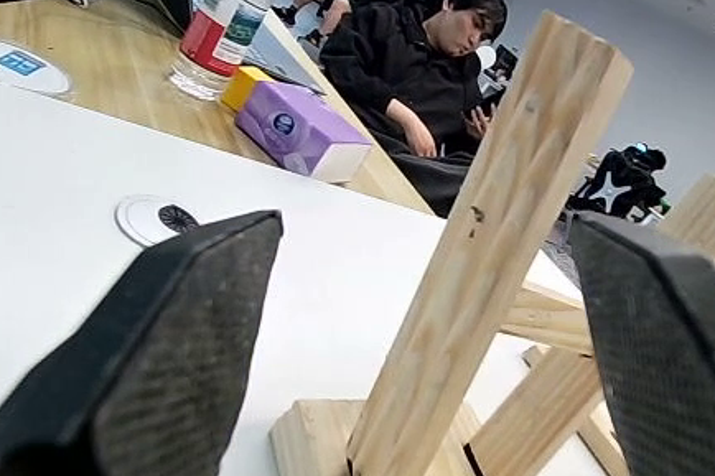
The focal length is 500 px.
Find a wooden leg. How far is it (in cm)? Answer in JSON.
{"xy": [570, 81], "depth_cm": 15.7}
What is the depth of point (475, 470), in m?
0.290
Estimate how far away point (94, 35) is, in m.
0.542
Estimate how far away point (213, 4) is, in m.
0.545
